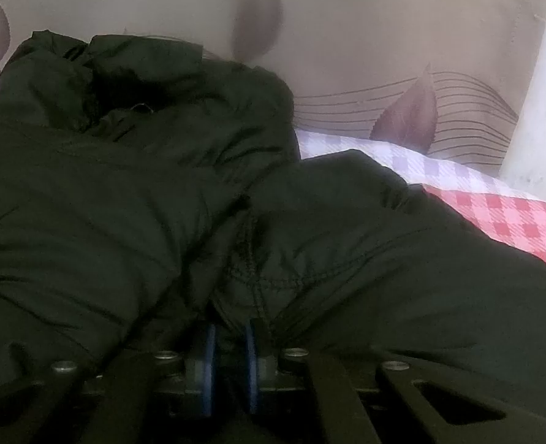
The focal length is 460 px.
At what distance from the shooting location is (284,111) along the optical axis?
28.8 cm

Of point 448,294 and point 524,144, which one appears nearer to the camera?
point 448,294

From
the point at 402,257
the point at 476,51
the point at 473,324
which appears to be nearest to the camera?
the point at 473,324

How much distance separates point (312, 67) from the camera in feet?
1.095

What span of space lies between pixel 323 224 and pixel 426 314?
5.5cm

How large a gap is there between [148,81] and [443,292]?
0.228 meters

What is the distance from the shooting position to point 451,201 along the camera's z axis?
310 millimetres

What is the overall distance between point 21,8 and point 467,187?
16.38 inches

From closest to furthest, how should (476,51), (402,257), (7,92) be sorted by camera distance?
(402,257) < (7,92) < (476,51)

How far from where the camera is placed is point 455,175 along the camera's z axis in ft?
1.103

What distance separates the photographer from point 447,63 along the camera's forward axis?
1.040 ft

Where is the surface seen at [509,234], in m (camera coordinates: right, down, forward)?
(0.167, 0.008, 0.292)

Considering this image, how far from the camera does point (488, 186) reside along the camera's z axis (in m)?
0.328

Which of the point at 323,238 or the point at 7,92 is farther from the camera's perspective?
the point at 7,92

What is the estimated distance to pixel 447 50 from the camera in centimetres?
31.1

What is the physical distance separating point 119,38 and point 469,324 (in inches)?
11.27

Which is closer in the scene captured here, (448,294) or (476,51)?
(448,294)

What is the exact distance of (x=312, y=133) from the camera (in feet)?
1.180

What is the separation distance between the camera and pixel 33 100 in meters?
0.255

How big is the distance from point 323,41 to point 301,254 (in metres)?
0.215

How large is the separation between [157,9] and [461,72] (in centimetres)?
24.8

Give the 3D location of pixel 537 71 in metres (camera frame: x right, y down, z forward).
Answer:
(0.214, -0.120, 0.310)

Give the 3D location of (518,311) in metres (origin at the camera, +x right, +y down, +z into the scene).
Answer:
(0.093, 0.033, 0.153)
